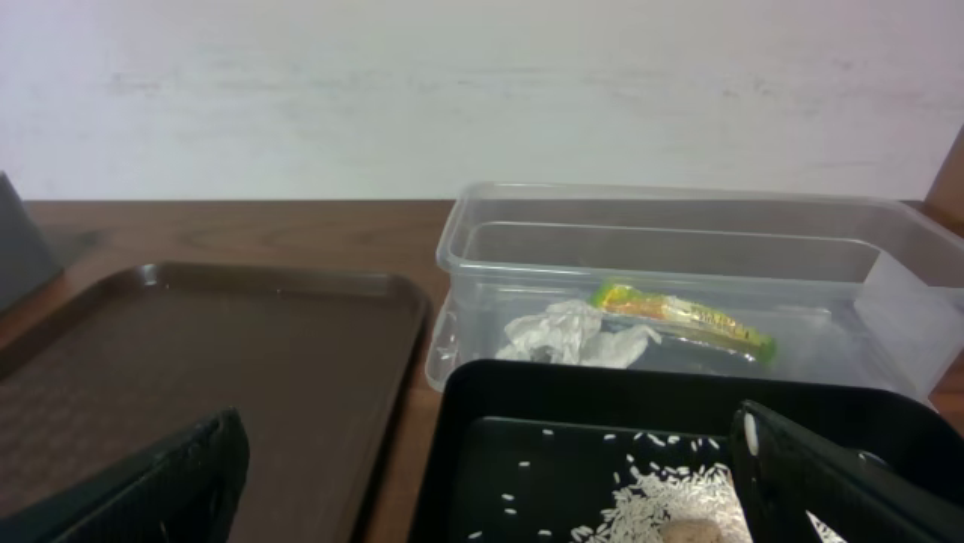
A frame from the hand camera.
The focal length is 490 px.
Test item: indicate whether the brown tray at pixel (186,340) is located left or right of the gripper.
Left.
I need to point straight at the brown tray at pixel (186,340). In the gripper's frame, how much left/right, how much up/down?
23.0 cm to the left, 13.7 cm down.
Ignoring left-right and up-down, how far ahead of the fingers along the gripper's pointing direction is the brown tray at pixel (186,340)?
24.9 cm.
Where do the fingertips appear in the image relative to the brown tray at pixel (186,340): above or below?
Below.
